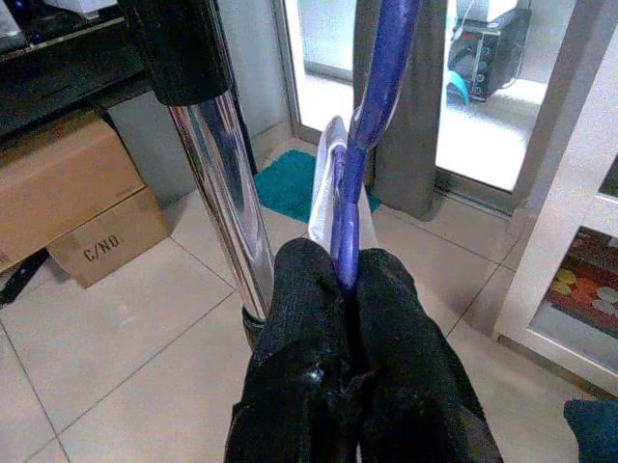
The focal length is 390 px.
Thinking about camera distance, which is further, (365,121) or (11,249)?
(11,249)

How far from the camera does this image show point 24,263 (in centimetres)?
130.6

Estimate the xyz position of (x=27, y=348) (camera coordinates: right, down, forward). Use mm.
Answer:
(-792, 349, 1088)

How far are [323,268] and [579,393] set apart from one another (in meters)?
0.992

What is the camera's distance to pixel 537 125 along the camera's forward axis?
3.219 ft

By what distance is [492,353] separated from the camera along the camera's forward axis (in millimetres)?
898

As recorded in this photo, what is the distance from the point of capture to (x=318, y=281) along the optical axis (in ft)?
0.242

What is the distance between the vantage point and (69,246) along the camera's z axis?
1119 mm

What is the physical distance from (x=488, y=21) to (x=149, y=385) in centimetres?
119.2

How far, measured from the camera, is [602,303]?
81.9 cm

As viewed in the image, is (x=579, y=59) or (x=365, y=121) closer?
(x=365, y=121)

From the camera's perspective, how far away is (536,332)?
2.721 feet

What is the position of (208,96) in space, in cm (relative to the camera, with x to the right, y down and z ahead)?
(-2.8, -3.5, 10.8)

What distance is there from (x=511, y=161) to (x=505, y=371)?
23.14 inches

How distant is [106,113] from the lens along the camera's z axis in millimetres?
1165

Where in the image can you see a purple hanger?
(377,88)

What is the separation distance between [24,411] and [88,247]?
0.442m

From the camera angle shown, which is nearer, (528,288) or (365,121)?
(365,121)
